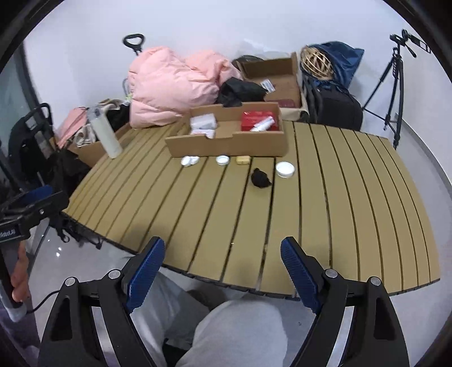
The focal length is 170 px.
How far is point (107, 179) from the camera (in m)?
0.485
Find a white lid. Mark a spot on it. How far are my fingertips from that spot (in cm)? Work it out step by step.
Where the fingertips would meet: pixel (224, 239), depth ≈ 12.9 cm
White lid: pixel (284, 169), depth ≈ 35.8 cm
Ahead = object depth - fingertip depth = 35.8 - 12.9 = 22.9 cm
Right of the fingertips ≈ 13.3 cm
Down from the fingertips ≈ -8.3 cm
Straight-line distance = sqrt(ahead^2 + right^2 + down^2) = sqrt(22.9^2 + 13.3^2 + (-8.3)^2) = 27.8 cm
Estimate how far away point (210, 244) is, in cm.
29.0
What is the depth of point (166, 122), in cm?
64.5
